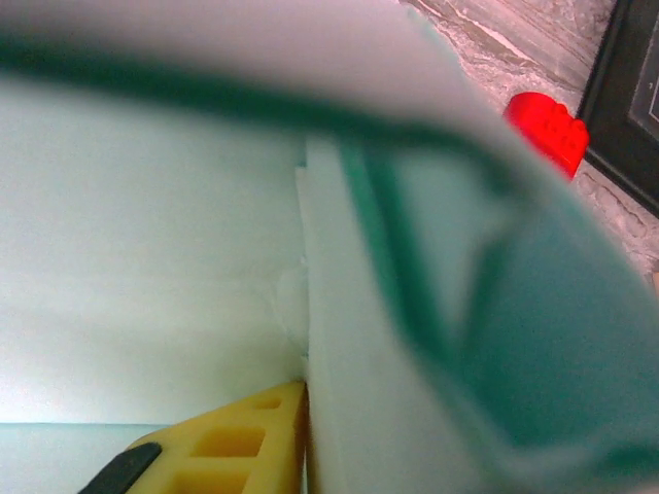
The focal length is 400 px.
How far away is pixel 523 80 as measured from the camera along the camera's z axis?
27.8cm

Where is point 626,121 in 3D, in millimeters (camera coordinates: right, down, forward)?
(186, -79, 250)

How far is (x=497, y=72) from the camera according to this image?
0.890 ft

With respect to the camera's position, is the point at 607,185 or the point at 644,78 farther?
the point at 607,185

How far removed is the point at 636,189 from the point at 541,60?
11.8 centimetres

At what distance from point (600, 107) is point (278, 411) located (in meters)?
0.306

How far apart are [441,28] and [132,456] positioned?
0.934 ft

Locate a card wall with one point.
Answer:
[340, 340]

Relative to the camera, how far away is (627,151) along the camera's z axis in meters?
0.268

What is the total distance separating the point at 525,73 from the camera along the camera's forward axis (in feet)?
0.919

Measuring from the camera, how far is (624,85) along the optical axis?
26.4cm

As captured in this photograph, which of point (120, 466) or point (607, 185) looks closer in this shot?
point (120, 466)

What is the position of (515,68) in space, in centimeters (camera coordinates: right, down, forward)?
(12.8, -12.5, 27.7)

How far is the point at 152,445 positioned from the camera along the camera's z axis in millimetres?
64

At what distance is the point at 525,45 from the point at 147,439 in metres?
0.329

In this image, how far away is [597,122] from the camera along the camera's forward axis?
0.881 ft

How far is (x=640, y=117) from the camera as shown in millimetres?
249

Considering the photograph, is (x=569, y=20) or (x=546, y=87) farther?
(x=569, y=20)
